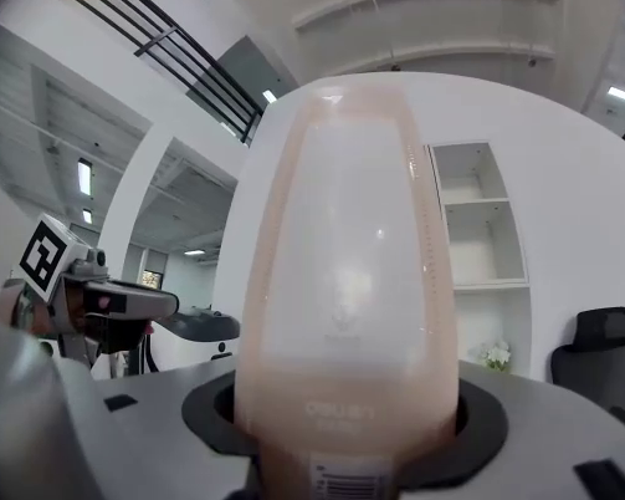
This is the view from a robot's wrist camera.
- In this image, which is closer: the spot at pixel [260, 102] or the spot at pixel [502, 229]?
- The spot at pixel [502, 229] is the nearer one.
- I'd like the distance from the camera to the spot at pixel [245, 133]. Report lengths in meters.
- Around 2.10 m.
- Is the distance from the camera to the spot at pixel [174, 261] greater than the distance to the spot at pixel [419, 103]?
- yep
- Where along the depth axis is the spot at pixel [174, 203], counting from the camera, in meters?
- Estimated at 2.53 m.
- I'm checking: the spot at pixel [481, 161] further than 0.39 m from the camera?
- yep
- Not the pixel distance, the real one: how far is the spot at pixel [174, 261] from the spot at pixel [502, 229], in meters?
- The distance is about 6.95 m.
